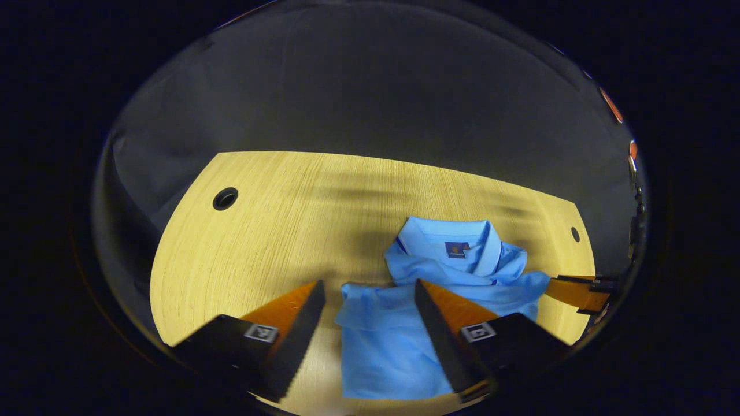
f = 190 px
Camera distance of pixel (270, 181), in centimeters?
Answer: Pixel (270, 181) sits about 30.3 cm away.
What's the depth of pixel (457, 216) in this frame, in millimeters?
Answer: Maybe 285 mm.
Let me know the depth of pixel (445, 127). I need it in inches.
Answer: About 10.4 in.
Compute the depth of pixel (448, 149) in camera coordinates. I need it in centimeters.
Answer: Its depth is about 30.9 cm.
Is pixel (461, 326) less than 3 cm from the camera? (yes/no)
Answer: No.
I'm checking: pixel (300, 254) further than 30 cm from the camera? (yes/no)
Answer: No.
